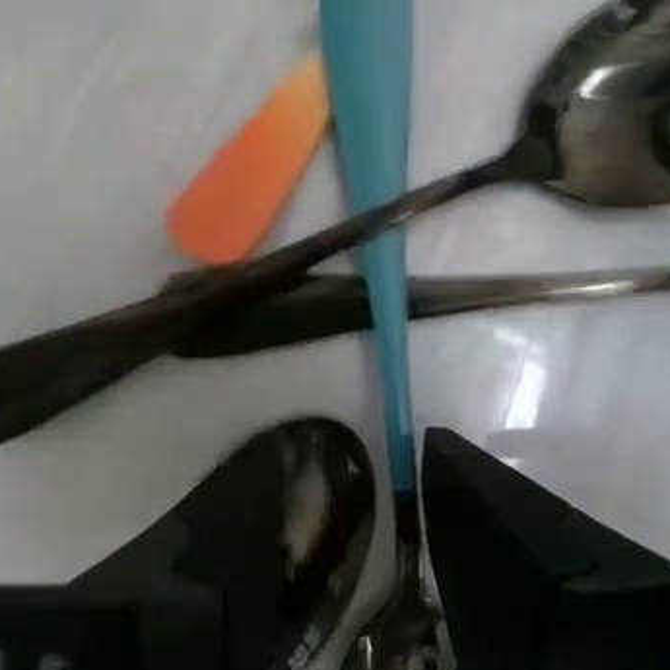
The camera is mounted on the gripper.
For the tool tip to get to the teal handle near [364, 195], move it three millimetres to the right, forty-three millimetres up and twenty millimetres forward.
